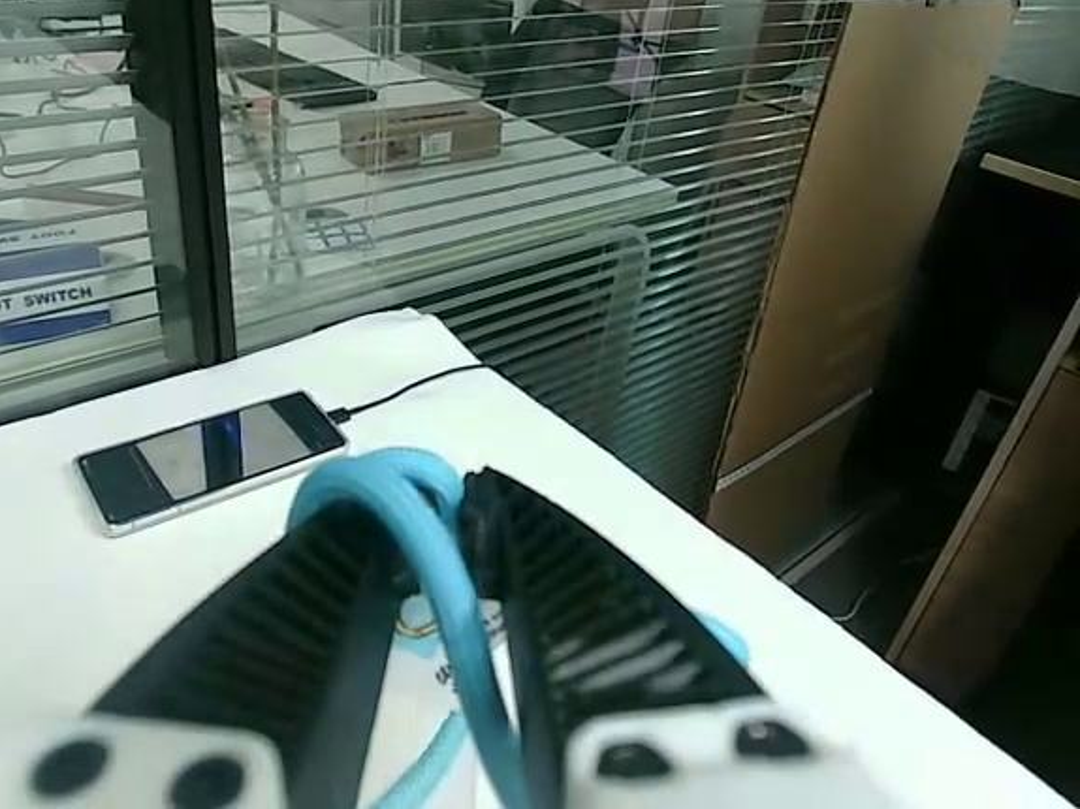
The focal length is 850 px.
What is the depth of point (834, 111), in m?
1.003
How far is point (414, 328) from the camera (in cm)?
72.3
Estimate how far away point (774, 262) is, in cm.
107.9
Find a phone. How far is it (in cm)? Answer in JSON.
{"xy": [145, 480], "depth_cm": 53.9}
